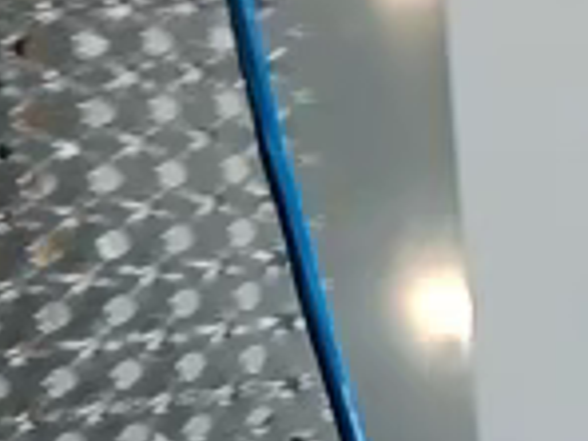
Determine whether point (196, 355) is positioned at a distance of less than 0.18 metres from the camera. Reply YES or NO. NO
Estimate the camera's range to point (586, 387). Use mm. 1030
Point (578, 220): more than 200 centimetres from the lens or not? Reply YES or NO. NO
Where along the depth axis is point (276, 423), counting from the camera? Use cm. 38.2
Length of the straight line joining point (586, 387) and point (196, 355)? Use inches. 28.3
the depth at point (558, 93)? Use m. 1.052
